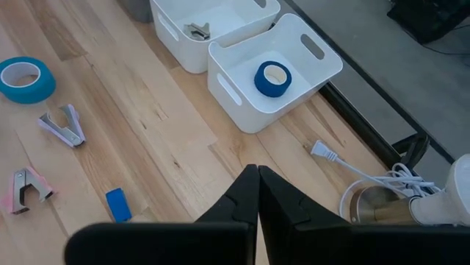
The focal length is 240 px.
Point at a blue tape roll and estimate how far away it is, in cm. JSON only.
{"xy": [18, 67], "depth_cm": 32.4}
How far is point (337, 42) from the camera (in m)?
1.916
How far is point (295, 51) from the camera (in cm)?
44.6
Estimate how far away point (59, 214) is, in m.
0.276
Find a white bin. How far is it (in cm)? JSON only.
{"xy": [253, 110], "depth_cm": 31.8}
